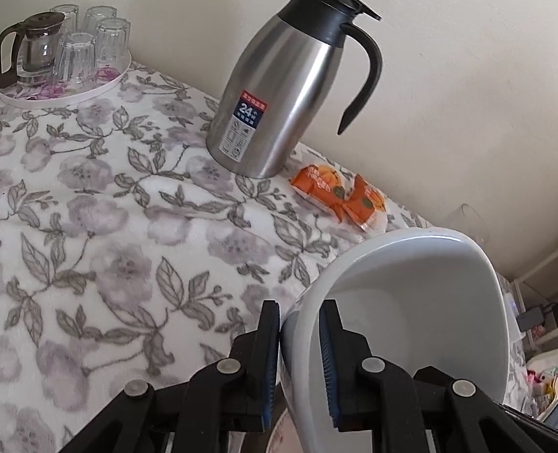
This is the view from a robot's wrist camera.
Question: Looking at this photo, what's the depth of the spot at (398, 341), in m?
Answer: 0.147 m

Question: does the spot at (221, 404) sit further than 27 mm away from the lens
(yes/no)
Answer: Yes

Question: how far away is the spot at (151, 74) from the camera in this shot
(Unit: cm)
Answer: 47.3 cm

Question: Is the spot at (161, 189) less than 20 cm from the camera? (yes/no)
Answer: No

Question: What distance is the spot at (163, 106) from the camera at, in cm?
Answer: 43.3 cm

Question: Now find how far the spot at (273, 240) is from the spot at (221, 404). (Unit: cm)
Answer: 29.8 cm

